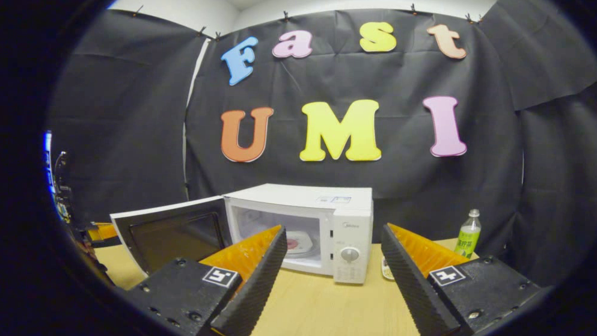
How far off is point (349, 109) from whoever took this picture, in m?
around 0.799 metres
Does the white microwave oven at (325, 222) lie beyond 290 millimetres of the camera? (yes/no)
yes
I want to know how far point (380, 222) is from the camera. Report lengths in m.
around 0.744 metres
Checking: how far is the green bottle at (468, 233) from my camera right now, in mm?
around 334 millimetres
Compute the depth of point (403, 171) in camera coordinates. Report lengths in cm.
around 70.1 centimetres
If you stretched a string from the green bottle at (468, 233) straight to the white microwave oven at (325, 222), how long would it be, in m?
around 0.393 metres
